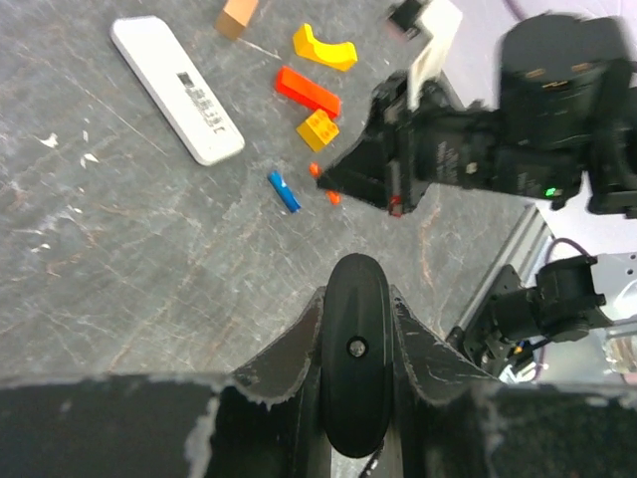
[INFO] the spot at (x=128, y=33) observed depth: 0.358 m
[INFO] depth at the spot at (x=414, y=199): 0.328 m
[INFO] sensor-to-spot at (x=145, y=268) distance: 0.322 m
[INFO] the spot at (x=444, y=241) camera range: 0.551 m
